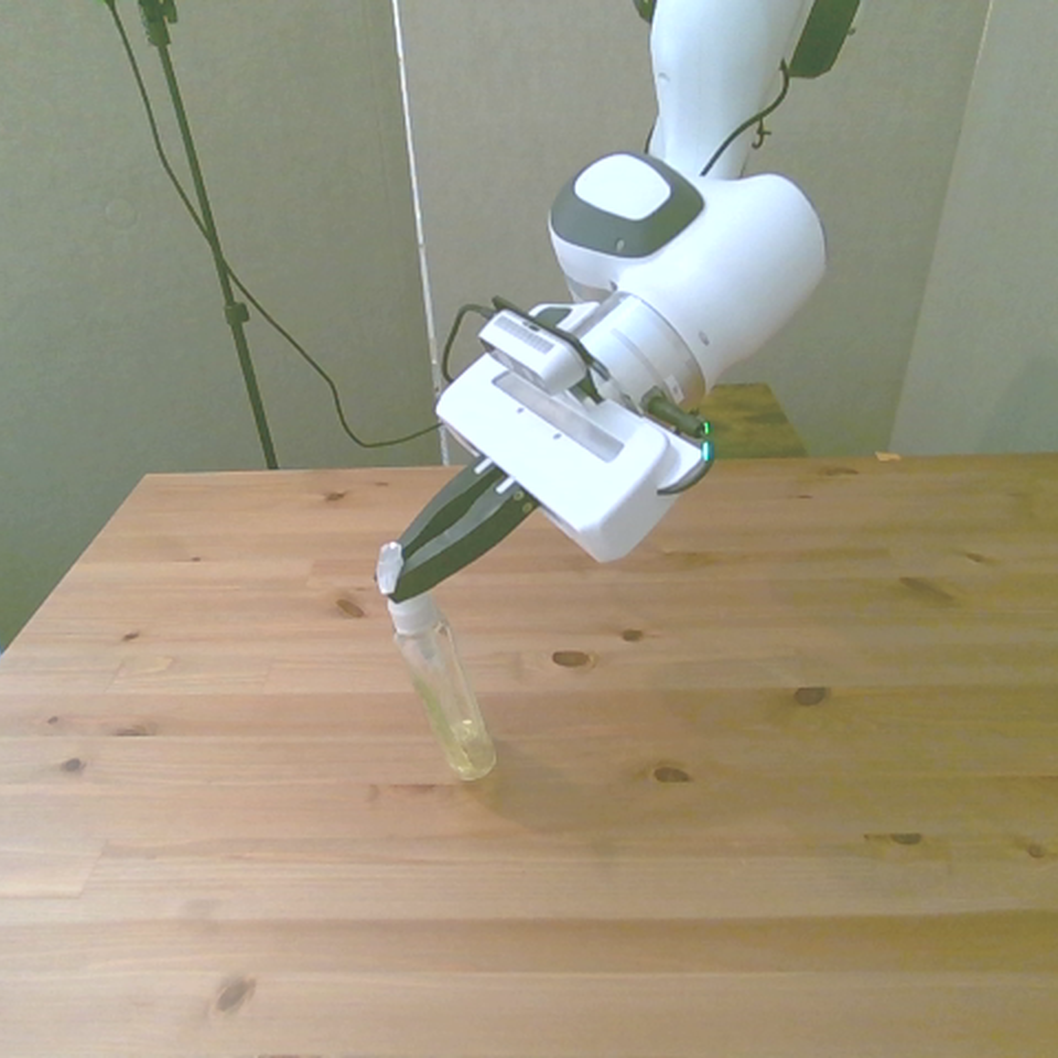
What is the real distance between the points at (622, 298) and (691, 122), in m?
0.255
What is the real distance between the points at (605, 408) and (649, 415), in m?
0.026
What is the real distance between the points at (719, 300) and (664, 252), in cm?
4.7
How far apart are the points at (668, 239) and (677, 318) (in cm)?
5.5
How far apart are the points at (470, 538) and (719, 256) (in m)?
0.221
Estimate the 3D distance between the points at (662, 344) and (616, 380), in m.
0.034
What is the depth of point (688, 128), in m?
0.680
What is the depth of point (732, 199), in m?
0.524
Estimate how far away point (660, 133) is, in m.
0.683
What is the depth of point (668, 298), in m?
0.506
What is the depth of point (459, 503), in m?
0.529
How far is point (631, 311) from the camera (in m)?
0.505
